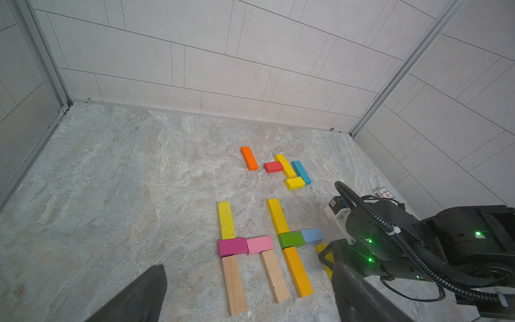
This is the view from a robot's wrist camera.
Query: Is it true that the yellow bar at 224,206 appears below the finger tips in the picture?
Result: No
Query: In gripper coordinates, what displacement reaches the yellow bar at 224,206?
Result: Left: 2.4 inches, then down: 7.0 inches, then forward: 11.0 inches
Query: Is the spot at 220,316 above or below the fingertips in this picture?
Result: Below
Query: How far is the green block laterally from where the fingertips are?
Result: Right: 3.9 inches
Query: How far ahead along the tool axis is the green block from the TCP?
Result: 9.6 inches
